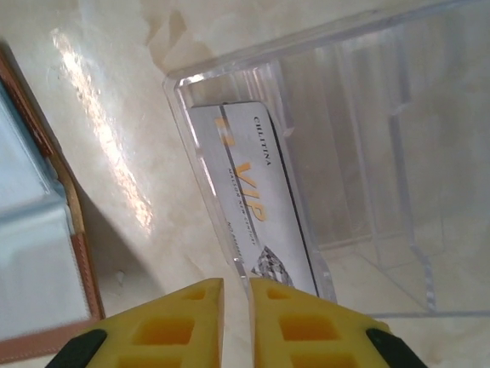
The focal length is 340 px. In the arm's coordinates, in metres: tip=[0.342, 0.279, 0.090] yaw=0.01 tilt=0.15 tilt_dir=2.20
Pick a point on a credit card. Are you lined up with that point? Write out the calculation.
Credit card: pixel (256, 188)
Where the gripper would land: (246, 211)
Offset right in the image: about 0.003 m
Offset up in the image: about 0.012 m
Image right, in the arm's axes = (cos(yaw), sin(yaw)) = (cos(0.01), sin(0.01)) = (1.000, 0.010)
Image up, in the arm's axes = (-sin(yaw), cos(yaw)) = (-0.010, 1.000)
Move = offset right * image right + offset up * image up = 0.003 * (1.000, 0.010) + 0.012 * (-0.010, 1.000) = (0.003, 0.012) m
New position = tip + move = (0.342, 0.279) + (0.003, 0.012) = (0.345, 0.291) m
Length of the move = sqrt(0.003^2 + 0.012^2) = 0.012 m
Lined up (within 0.02 m)? 0.012 < 0.02, so yes
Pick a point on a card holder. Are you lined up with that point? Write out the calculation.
Card holder: pixel (14, 241)
Where the gripper would land: (246, 211)
Offset right in the image: about -0.126 m
Offset up in the image: about -0.033 m
Image right, in the arm's axes = (cos(yaw), sin(yaw)) = (cos(0.01), sin(0.01)) = (1.000, 0.010)
Image up, in the arm's axes = (-sin(yaw), cos(yaw)) = (-0.010, 1.000)
Move = offset right * image right + offset up * image up = -0.126 * (1.000, 0.010) + (-0.033) * (-0.010, 1.000) = (-0.126, -0.034) m
New position = tip + move = (0.342, 0.279) + (-0.126, -0.034) = (0.216, 0.245) m
Length of the move = sqrt((-0.126)^2 + (-0.034)^2) = 0.131 m
Lined up (within 0.02 m)? 0.131 >= 0.02, so no
